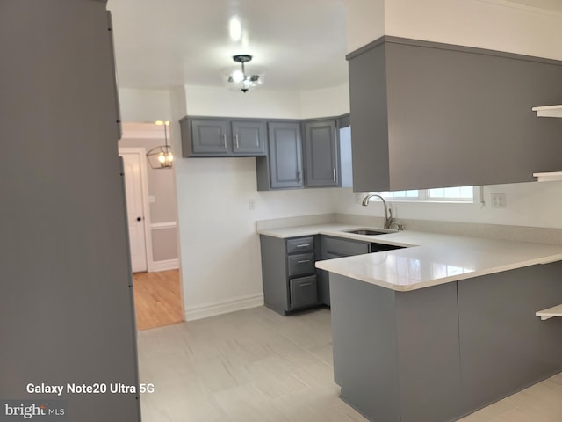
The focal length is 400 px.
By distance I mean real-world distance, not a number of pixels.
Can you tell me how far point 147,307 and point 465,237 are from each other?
3.71m

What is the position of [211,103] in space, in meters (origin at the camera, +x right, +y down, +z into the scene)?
(-0.72, -1.10, 4.13)

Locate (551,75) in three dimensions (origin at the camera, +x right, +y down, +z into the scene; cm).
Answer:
(179, -90, 267)

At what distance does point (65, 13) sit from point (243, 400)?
2346 mm

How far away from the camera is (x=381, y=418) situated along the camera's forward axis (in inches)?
87.1

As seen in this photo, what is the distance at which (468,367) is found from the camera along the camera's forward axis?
2291 mm

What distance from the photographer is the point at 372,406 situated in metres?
2.28

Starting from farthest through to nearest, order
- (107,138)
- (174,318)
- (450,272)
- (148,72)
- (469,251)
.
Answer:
(174,318) > (148,72) > (469,251) > (450,272) > (107,138)

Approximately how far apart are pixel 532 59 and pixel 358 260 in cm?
170

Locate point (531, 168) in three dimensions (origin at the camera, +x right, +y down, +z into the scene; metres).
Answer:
(1.62, -0.28, 2.61)

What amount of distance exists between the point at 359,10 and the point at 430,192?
2.03 metres

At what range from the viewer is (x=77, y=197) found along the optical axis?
4.04ft

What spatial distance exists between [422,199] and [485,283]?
1.56 m

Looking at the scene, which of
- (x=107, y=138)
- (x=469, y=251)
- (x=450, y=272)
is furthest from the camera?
(x=469, y=251)

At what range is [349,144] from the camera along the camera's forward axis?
4.47 m

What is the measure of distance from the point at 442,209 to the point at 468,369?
5.24 feet

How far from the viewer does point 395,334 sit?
2.07 m

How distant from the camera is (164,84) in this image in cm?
398

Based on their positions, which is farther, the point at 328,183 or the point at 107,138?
the point at 328,183

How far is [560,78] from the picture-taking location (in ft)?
8.91

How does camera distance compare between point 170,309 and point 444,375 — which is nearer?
point 444,375

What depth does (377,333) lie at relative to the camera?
7.23 ft

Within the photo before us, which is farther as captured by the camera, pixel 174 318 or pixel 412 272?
pixel 174 318
